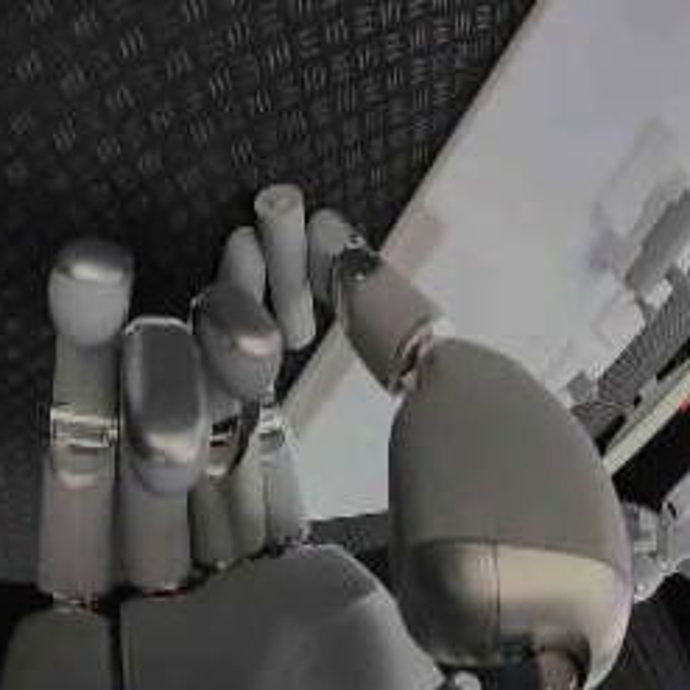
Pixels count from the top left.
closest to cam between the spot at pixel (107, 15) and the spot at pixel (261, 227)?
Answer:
spot at pixel (107, 15)
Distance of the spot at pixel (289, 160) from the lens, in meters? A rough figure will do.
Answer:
0.11
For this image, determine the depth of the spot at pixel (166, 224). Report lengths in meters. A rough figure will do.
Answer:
0.10
